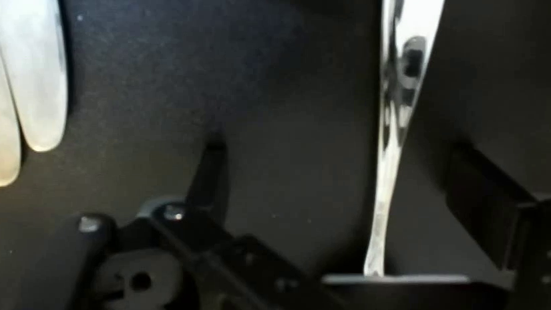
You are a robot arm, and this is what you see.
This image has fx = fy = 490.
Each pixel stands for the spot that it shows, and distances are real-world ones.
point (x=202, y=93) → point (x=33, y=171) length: 6 cm
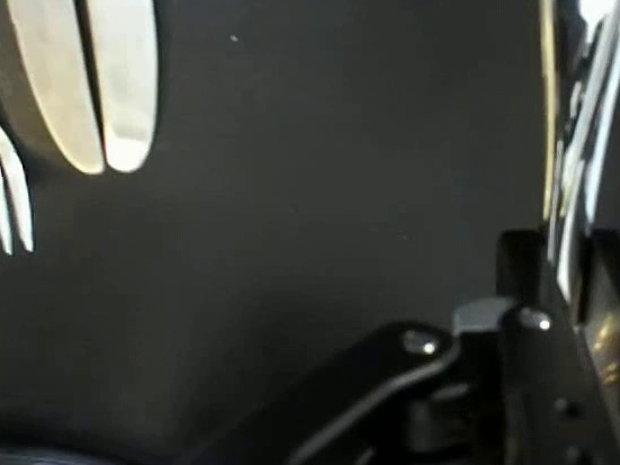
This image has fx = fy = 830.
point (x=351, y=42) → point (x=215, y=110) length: 5 cm
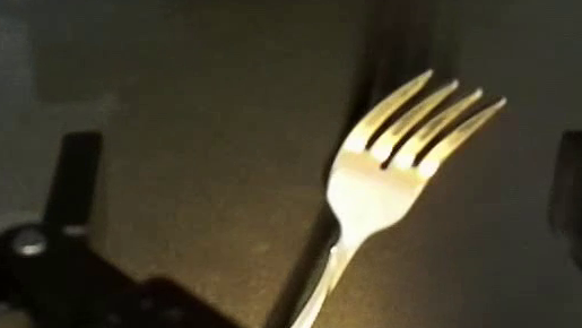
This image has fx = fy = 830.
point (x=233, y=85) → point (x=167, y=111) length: 2 cm
